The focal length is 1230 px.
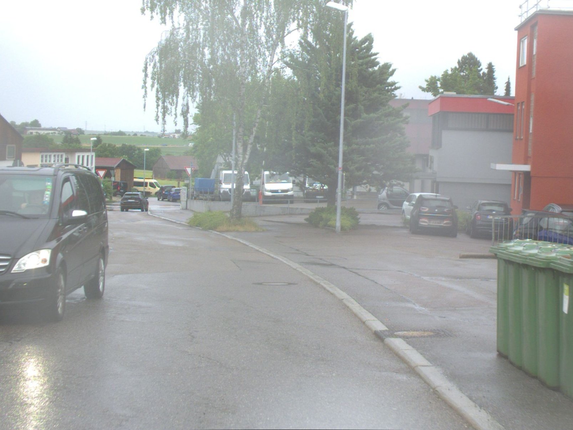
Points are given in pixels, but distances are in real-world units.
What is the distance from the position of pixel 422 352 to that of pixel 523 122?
55.0m

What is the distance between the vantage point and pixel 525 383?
9.91m

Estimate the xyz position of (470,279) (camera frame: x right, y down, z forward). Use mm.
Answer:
(3238, 1132, 21666)

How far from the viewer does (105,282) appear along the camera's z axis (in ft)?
59.1

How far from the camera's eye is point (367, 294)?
1825 centimetres

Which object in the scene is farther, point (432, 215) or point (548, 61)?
point (548, 61)

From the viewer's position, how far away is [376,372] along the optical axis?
424 inches

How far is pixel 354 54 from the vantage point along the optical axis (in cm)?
4736

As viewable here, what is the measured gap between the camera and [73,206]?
1467 centimetres

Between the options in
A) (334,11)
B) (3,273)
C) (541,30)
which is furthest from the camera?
(541,30)

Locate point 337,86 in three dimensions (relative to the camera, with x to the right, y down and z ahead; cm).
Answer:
(212, -525, 5046)

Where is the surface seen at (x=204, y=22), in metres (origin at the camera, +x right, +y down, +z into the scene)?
(-3.22, -7.53, 48.24)

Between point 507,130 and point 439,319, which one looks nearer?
point 439,319

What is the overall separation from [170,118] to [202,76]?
2090 mm

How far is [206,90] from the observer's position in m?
47.0

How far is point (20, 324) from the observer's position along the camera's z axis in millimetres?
14427

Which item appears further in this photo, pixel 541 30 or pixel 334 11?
pixel 541 30

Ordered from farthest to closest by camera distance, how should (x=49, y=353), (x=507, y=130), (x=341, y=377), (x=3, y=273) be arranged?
1. (x=507, y=130)
2. (x=3, y=273)
3. (x=49, y=353)
4. (x=341, y=377)

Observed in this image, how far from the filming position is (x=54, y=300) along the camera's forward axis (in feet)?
47.8

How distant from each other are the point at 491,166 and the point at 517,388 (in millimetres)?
56577

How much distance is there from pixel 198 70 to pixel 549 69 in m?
15.3

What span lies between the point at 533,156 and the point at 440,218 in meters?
10.8

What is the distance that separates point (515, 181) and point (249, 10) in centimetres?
2285
